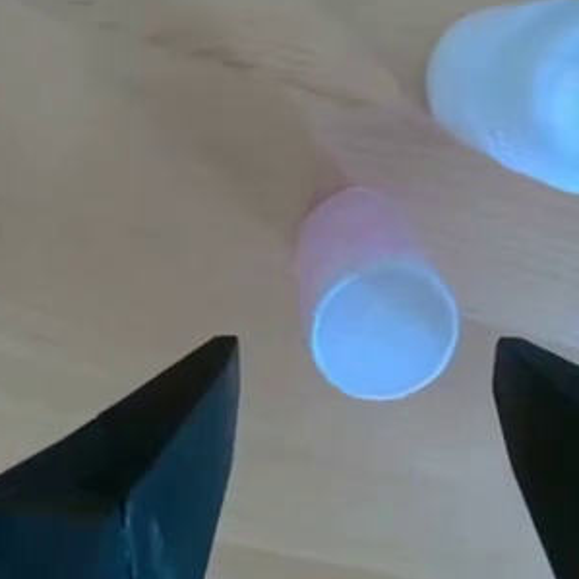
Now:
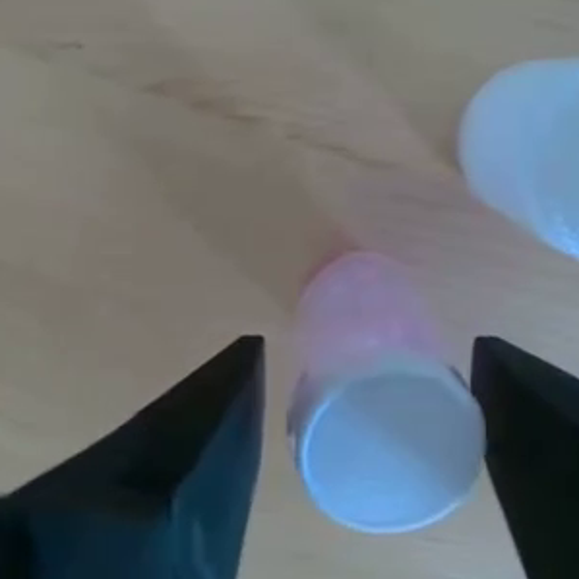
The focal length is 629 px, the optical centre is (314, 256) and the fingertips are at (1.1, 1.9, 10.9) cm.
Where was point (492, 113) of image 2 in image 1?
[451, 54]
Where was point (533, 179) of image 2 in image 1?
[481, 105]
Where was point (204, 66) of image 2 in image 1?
[203, 20]
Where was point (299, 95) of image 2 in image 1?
[287, 44]
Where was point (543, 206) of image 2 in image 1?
[488, 125]
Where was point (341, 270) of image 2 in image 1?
[336, 205]
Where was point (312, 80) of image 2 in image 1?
[299, 30]
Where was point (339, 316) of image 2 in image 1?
[336, 241]
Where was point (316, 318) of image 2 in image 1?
[316, 244]
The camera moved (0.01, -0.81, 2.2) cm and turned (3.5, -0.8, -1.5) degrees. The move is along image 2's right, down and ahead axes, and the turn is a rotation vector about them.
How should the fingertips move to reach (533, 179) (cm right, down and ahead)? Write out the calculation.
In image 1: (481, 105)
Lens distortion: small
With the camera's turn undone = (481, 105) rotated by (-3.5, 0.8, 1.5) degrees = (492, 149)
Parallax in x = 492 - 533 = -41 px
Pixels from centre = 492 - 314 = 178 px
Depth = (focal length * move right - pixels from centre * move ahead) / parallax = (629 * 0.01 - 178 * 2.2) / (-41) = (6.29 - 391.6) / (-41) = -385.31 / (-41) = 9.4 cm
Right of the camera = (x - centre x) * depth / focal length = (533 - 314) * 9.4 / 629 = 3.3 cm
Down from the camera = (y - centre y) * depth / focal length = (179 - 256) * 9.4 / 629 = -1.2 cm
Offset = (right, down, depth) - fingertips = (3.3, -1.2, 9.4) - (1.1, 1.9, 10.9) = (2.2, -3.1, -1.5) cm
Between the fingers? no
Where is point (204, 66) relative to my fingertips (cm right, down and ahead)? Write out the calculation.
In image 1: (203, 20)
Lens distortion: small
With the camera's turn undone = (203, 20) rotated by (-3.5, 0.8, 1.5) degrees = (220, 61)
Parallax in x = 220 - 204 = 16 px
Pixels from centre = 220 - 314 = -94 px
Depth = (focal length * move right - pixels from centre * move ahead) / parallax = (629 * 0.01 - (-94) * 2.2) / 16 = (6.29 - (-206.8)) / 16 = 213.09 / 16 = 13.3 cm
Right of the camera = (x - centre x) * depth / focal length = (204 - 314) * 13.3 / 629 = -2.3 cm
Down from the camera = (y - centre y) * depth / focal length = (66 - 256) * 13.3 / 629 = -4.0 cm
Offset = (right, down, depth) - fingertips = (-2.3, -4.0, 13.3) - (1.1, 1.9, 10.9) = (-3.4, -5.9, 2.4) cm
Between the fingers? no
